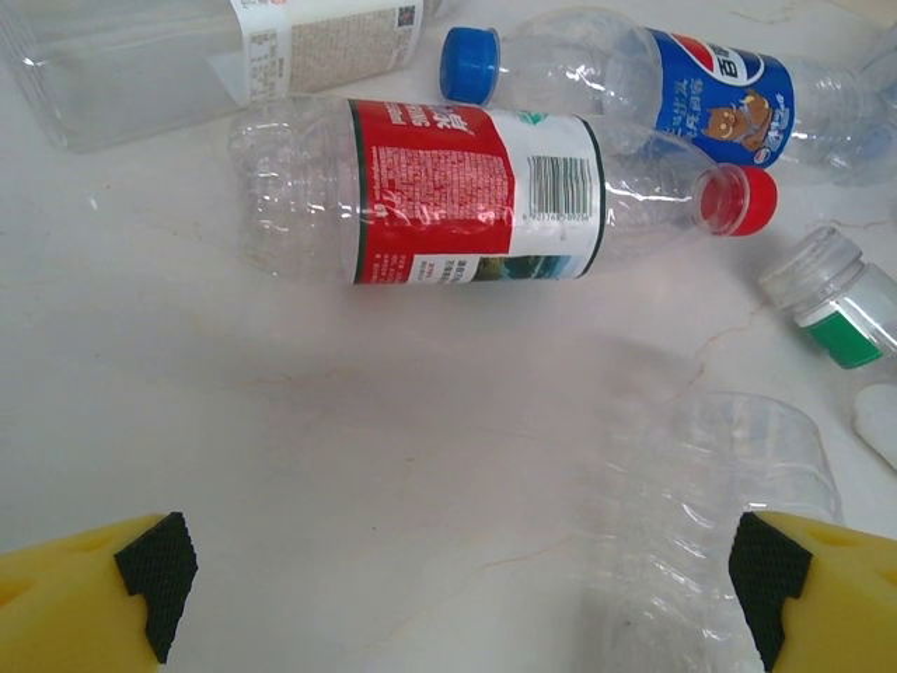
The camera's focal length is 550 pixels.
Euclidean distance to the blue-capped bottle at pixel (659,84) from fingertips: 22.9 cm
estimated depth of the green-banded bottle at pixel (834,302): 24.3 cm
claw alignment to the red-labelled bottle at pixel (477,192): right: 0.7 cm and up: 3.5 cm
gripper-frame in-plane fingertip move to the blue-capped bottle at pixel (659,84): right: 9.0 cm and up: 6.7 cm
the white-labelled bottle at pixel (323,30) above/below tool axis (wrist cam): up: 8.7 cm
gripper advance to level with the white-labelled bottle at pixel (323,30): 17.1 cm
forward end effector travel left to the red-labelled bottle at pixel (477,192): 11.7 cm
